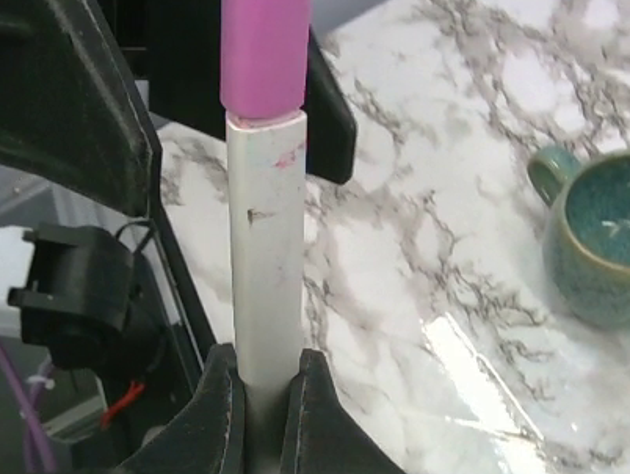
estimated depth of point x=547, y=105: 543 mm
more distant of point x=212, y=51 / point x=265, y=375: point x=212, y=51
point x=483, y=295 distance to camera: 464 mm
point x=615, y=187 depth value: 425 mm
